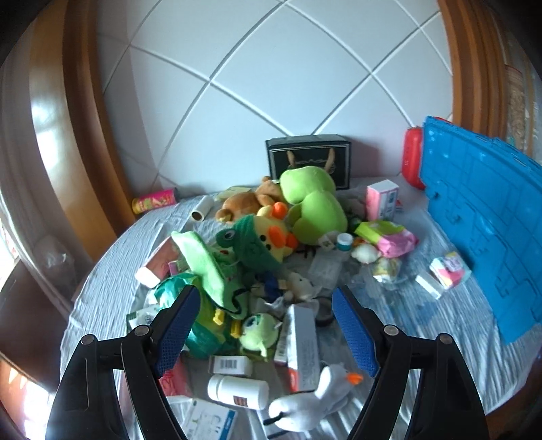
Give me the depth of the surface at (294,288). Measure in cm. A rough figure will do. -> approximately 35 cm
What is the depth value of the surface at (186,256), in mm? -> approximately 340 mm
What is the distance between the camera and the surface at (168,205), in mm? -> approximately 776 mm
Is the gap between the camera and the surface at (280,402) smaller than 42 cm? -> yes
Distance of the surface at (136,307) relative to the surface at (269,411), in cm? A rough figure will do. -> approximately 36 cm
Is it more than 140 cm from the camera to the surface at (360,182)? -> no
